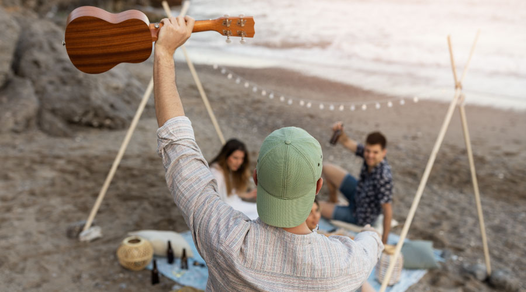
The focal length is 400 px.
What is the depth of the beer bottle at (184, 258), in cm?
326.6
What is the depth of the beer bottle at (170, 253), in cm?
332.4
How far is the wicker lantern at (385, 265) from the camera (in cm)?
314.8
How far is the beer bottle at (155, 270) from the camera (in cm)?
310.7
